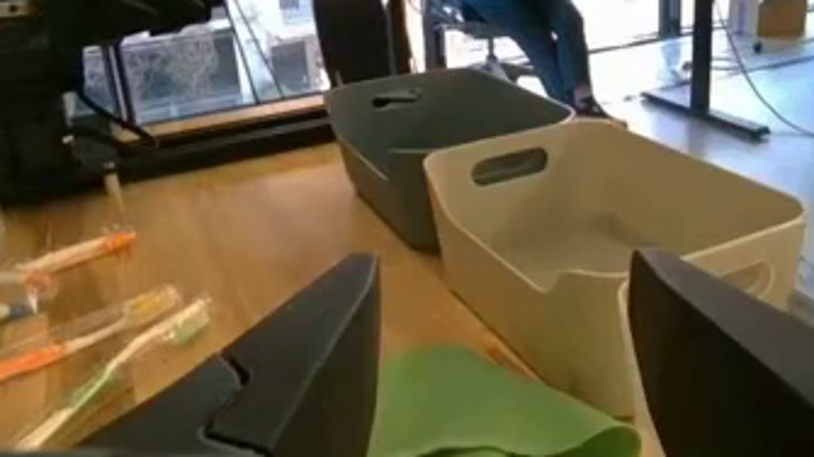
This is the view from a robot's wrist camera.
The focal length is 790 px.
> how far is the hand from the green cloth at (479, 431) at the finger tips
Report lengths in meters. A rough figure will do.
Roughly 0.25 meters
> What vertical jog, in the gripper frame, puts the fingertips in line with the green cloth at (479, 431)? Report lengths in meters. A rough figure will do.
Down by 0.18 meters
